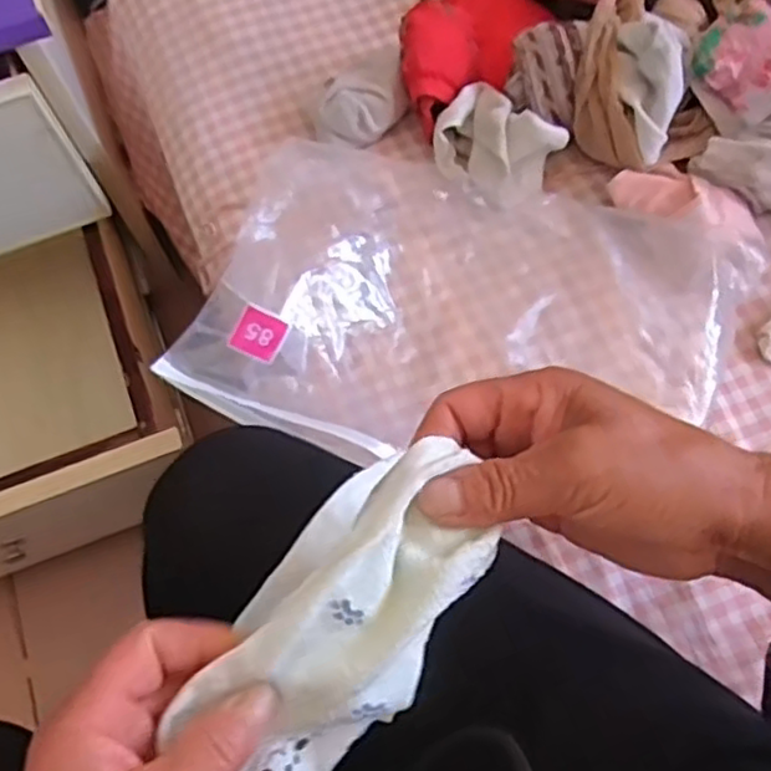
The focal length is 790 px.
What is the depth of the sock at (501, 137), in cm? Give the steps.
Endpoints: (437, 119), (543, 180)
Real span ≈ 9.0 cm
Span in pixels = √((543 - 437)² + (180 - 119)²) = 122 px
Distance = focal length × real span / span in pixels = 790 × 9.0 / 122 = 58.3 cm
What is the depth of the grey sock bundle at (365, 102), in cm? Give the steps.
Endpoints: (316, 136), (402, 78)
Real span ≈ 7.9 cm
Span in pixels = √((402 - 316)² + (136 - 78)²) = 104 px
Distance = focal length × real span / span in pixels = 790 × 7.9 / 104 = 60.0 cm
